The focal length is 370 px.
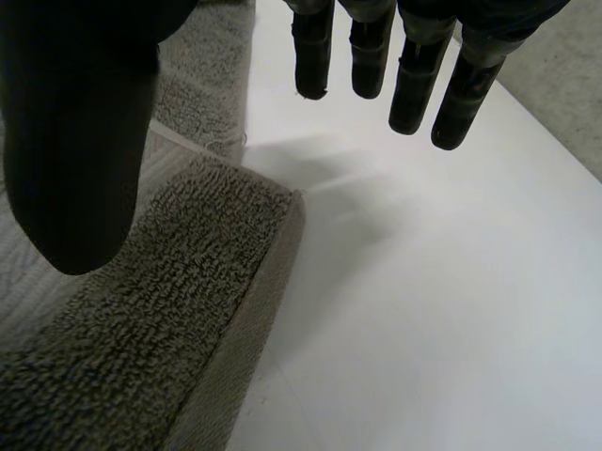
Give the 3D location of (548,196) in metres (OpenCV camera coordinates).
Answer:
(0.272, -0.028, 0.398)

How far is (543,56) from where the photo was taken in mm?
502

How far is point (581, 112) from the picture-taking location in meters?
0.49

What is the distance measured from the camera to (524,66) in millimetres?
521

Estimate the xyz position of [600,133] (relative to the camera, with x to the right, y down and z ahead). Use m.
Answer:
(0.395, -0.116, 0.478)

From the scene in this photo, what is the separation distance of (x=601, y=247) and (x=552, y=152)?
0.509 ft

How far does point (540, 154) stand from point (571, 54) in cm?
15.0

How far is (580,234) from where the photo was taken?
37.5cm

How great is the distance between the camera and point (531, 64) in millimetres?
514

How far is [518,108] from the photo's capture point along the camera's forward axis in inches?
20.22

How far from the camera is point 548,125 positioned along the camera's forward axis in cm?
51.6

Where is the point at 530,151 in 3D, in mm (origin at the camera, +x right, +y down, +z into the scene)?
(283, -86, 447)

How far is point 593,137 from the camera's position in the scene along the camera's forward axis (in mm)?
485

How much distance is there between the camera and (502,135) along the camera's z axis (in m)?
0.43

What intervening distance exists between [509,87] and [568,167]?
5.93 inches
